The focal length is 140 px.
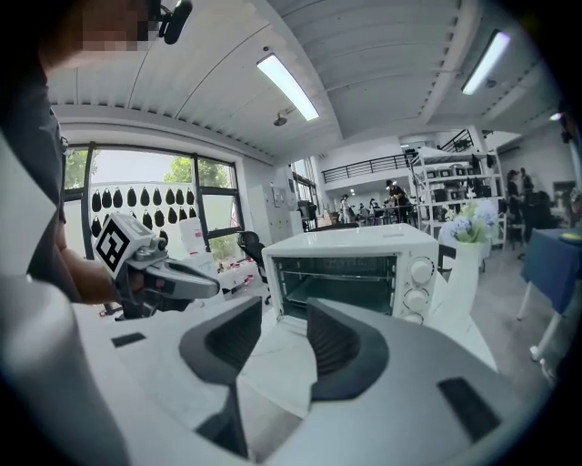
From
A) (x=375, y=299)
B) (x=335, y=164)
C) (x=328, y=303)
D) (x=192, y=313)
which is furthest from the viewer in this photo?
(x=335, y=164)

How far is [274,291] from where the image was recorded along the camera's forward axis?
416 mm

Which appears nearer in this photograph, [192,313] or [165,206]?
[192,313]

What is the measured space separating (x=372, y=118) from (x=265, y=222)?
10.074 ft

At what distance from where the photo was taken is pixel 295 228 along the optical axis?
3.360 metres

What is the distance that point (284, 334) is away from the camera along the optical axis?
1.224ft

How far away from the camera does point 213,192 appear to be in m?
2.424

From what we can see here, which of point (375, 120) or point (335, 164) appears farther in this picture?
point (335, 164)

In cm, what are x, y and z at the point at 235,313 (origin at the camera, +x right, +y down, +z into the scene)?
(-3.0, 4.8, 7.3)

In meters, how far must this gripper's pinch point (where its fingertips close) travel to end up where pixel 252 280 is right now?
2.532

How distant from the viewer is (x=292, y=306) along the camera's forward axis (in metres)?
0.448

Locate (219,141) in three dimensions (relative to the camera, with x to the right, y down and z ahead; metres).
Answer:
(-1.209, -1.686, 2.107)

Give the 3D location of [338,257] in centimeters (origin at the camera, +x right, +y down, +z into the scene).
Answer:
(11.5, 5.1, 28.7)

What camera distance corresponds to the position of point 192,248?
1.554 m

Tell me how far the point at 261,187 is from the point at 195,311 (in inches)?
105.31

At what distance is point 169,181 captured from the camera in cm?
173.3

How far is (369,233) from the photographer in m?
0.343

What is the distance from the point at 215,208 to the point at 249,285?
159.8 cm

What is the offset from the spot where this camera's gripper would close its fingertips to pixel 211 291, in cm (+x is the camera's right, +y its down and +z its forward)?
(-9.8, 2.9, 6.6)

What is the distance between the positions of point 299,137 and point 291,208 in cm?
173.0

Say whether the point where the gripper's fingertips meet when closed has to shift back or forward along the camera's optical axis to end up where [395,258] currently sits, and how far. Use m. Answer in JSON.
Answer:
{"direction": "forward", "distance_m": 0.129}

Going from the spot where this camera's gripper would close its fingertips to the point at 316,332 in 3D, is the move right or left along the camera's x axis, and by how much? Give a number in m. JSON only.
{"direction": "right", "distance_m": 0.029}

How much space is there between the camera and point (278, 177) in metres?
3.872

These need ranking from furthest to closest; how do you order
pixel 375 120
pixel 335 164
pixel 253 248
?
1. pixel 335 164
2. pixel 375 120
3. pixel 253 248

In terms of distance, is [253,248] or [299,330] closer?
[299,330]

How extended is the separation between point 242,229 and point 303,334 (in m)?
2.853

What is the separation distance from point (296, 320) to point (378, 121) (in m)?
3.676
